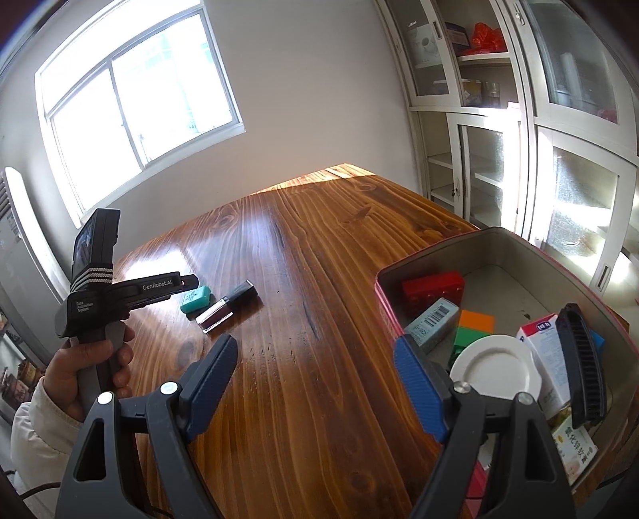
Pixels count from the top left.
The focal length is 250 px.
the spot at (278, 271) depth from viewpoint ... 367 millimeters
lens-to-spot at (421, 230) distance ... 355 millimeters
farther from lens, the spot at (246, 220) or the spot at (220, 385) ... the spot at (246, 220)
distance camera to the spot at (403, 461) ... 130 millimeters
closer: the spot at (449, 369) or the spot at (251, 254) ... the spot at (449, 369)
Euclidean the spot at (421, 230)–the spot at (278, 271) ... 230 millimeters
